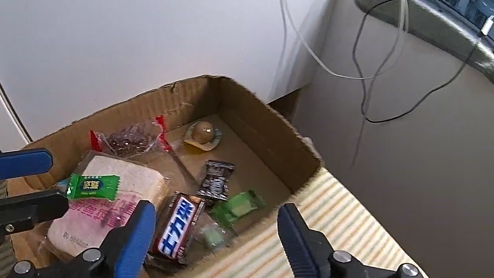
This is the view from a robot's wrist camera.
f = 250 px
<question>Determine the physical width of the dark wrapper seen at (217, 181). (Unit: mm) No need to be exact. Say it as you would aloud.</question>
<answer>twenty-five millimetres</answer>
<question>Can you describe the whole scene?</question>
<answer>A cardboard box with an open top sits on a striped surface and contains an assortment of wrapped snacks, including green packets and dark wrappers. Black and blue gripper parts reach in from the left and bottom of the view. Behind the box are plain pale and grey surfaces, with black and white cables hanging at the upper right.</answer>
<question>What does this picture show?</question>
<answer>An open cardboard box holding several packaged snacks and candies, with parts of a robotic gripper at the edge of the view.</answer>
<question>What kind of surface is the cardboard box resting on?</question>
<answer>It rests on a light surface with a striped pattern.</answer>
